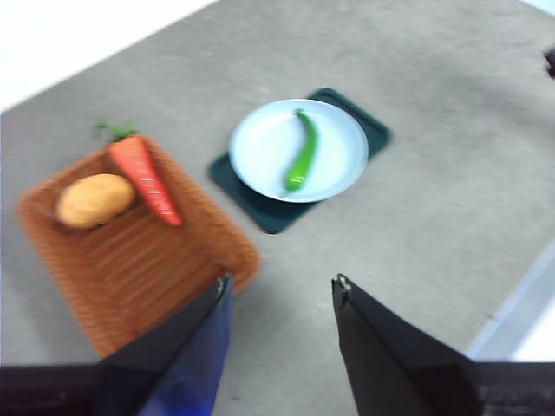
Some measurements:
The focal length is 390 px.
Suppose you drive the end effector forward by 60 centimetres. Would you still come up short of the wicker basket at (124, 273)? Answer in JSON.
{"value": false}

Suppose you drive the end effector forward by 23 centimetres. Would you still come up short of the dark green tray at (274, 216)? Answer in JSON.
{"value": true}

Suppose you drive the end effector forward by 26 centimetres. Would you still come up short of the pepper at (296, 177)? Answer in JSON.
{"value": true}

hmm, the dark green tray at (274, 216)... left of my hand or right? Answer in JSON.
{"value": "left"}

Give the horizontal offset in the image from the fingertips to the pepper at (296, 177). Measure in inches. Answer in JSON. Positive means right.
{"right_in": 0.7}

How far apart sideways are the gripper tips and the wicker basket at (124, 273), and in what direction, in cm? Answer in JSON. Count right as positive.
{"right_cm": -20.5}

